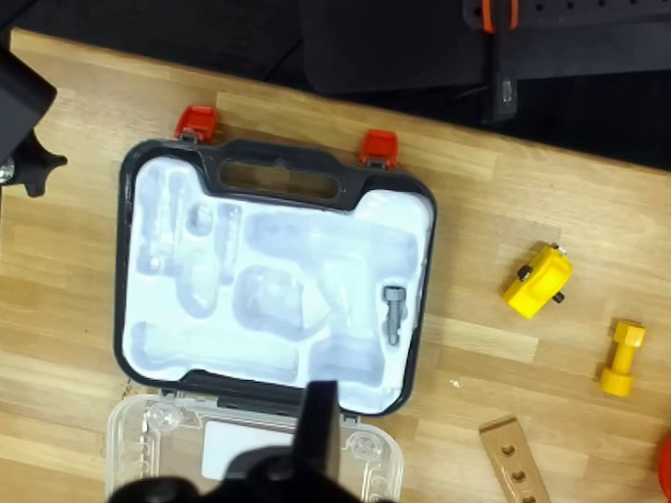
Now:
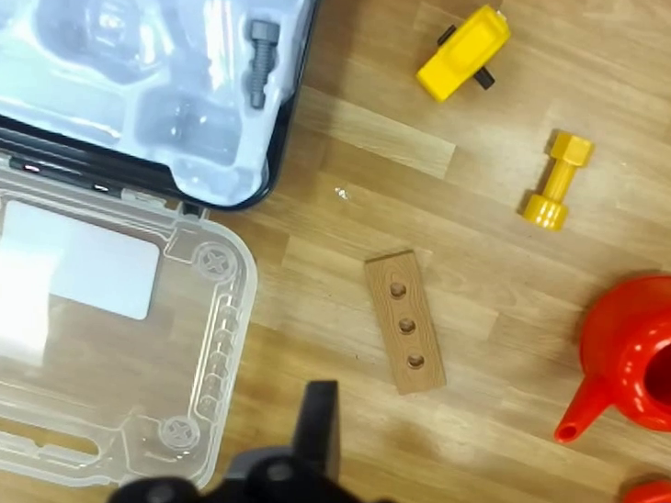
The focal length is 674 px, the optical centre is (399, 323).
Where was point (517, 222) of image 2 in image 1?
[595, 388]
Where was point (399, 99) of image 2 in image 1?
[491, 312]
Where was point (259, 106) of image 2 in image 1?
[395, 343]
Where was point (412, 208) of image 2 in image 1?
[511, 388]
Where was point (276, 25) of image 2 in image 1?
[402, 288]
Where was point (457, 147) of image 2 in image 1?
[540, 339]
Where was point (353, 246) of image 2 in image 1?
[468, 420]
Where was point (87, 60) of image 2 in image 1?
[268, 327]
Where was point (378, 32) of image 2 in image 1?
[470, 269]
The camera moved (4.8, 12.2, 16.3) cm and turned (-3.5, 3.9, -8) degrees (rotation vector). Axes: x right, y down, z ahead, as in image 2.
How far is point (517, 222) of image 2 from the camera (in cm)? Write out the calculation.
Same point in image 1: (595, 388)
Lens distortion: small
Without the rotation = (595, 388) rotated by (3.5, -3.9, 8) degrees = (538, 369)
Shift in y = 369 − 222 = 147 px
Pixels from centre = 369 − 323 = 46 px
Depth = (focal length × move down − pixels from centre × move ahead) ÷ shift = (674 × 12.2 − 46 × 16.3) ÷ 147 = (8222.8 − 749.8) ÷ 147 = 7473 ÷ 147 = 50.8 cm
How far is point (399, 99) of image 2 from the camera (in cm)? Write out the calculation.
Same point in image 1: (491, 312)
Lens distortion: small
Without the rotation = (491, 312) rotated by (3.5, -3.9, 8) degrees = (448, 281)
Shift in y = 281 − 99 = 182 px
Pixels from centre = 281 − 323 = -42 px
Depth = (focal length × move down − pixels from centre × move ahead) ÷ shift = (674 × 12.2 − (-42) × 16.3) ÷ 182 = (8222.8 − (-684.6)) ÷ 182 = 8907.4 ÷ 182 = 48.9 cm
